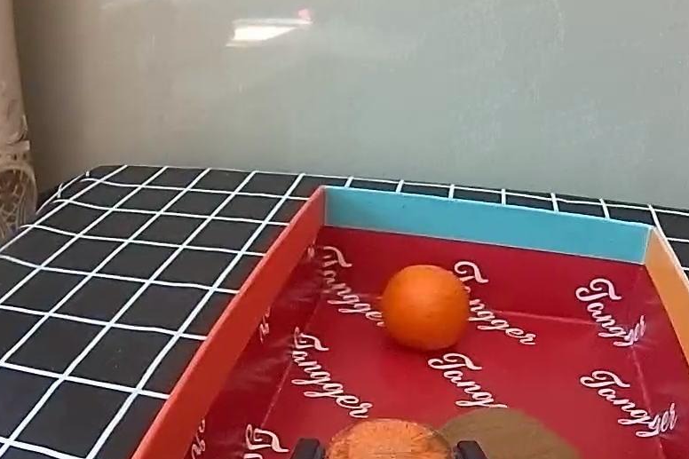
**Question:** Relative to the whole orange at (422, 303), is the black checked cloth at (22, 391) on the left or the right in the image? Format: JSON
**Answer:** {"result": "left"}

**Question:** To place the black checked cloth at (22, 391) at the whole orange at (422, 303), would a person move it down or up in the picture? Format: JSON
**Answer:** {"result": "up"}

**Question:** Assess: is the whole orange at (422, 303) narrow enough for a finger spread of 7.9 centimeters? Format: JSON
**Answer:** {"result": true}

